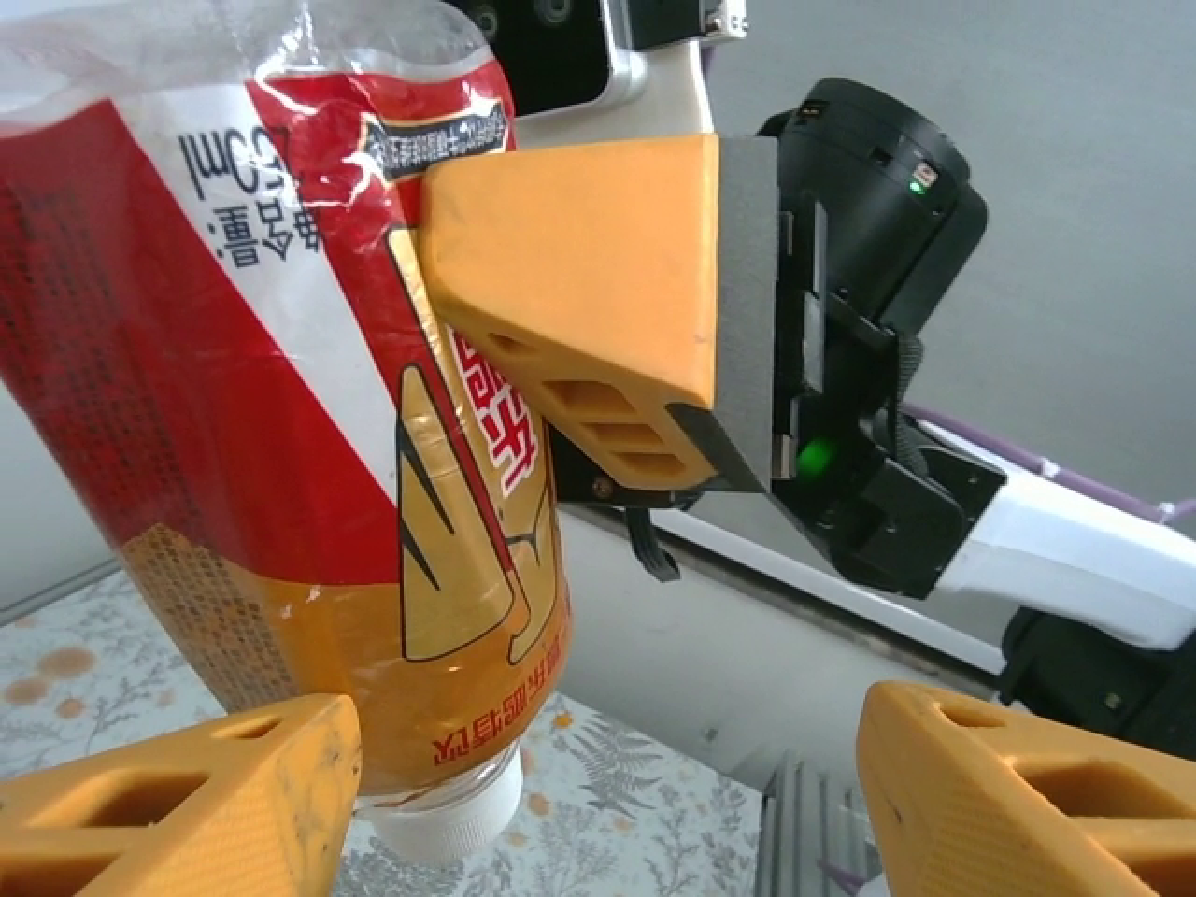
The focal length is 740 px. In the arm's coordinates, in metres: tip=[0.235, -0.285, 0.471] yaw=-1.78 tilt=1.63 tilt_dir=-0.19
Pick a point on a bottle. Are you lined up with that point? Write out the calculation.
Bottle: at (281, 374)
Going straight down, the gripper lands: below the image
Error right in the image ≈ -0.044 m
Error up in the image ≈ -0.009 m, ignoring height (the point only appears above the landing spot because of the viewpoint)
Image right, in the arm's axes = (cos(yaw), sin(yaw)) = (cos(-1.78), sin(-1.78)) = (-0.208, -0.978)
Image up, in the arm's axes = (-sin(yaw), cos(yaw)) = (0.978, -0.208)
Move = error right × image right + error up × image up = -0.044 × (-0.208, -0.978) + (-0.009) × (0.978, -0.208) = (0.000, 0.045) m
Goal = tip + move = (0.235, -0.285) + (0.000, 0.045) = (0.235, -0.240) m
Distance to move = √(0.000² + 0.045²) = 0.045 m
Lined up (within 0.02 m)? 0.045 ≥ 0.02, so no
